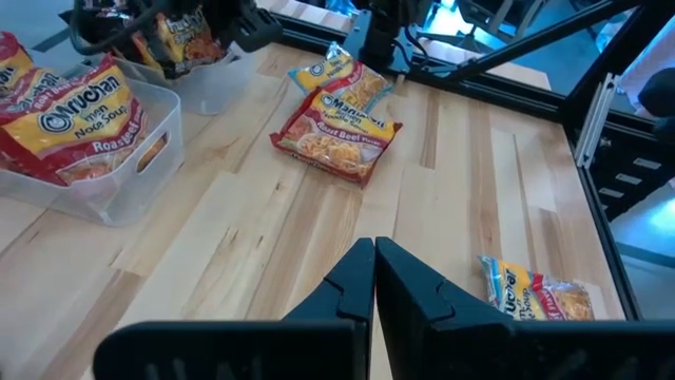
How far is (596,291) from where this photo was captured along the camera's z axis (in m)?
0.40

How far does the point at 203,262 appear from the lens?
0.34 m

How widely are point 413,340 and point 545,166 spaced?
1.861ft

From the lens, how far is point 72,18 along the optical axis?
0.41 meters

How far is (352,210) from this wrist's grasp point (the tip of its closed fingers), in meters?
0.30

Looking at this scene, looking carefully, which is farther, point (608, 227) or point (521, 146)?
point (521, 146)

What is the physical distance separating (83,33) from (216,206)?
0.28 metres

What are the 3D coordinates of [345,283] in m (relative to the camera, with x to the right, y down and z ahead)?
(0.001, 0.019, 0.073)

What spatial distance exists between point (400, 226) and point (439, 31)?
8.774 ft

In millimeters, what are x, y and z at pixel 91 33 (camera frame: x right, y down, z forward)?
(-307, -197, 416)

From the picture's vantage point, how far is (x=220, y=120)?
47.4cm

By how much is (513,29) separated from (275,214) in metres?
2.55

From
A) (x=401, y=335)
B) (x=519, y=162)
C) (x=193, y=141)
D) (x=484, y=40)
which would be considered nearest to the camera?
(x=401, y=335)

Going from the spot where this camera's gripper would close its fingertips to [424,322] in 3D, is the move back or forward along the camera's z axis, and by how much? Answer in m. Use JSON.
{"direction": "back", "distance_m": 0.049}

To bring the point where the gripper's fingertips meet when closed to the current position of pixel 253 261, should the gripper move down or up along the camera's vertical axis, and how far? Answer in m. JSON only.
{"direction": "down", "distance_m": 0.051}

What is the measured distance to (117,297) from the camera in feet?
0.99

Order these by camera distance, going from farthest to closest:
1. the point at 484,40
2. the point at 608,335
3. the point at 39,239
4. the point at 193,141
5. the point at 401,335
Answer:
the point at 484,40, the point at 193,141, the point at 39,239, the point at 401,335, the point at 608,335

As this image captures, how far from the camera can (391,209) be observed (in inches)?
16.70

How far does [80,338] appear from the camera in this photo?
27.7cm

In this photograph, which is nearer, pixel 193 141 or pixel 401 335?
pixel 401 335

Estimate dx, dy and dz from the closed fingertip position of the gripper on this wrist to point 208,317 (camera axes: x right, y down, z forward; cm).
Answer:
(-12.9, 9.3, 19.6)

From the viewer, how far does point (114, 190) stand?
30.9cm

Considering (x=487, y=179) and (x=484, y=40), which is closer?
(x=487, y=179)

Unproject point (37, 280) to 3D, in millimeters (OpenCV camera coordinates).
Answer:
(-269, 77, 300)

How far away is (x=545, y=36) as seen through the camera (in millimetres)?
529

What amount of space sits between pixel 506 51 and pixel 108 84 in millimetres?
564

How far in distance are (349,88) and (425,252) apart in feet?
0.88
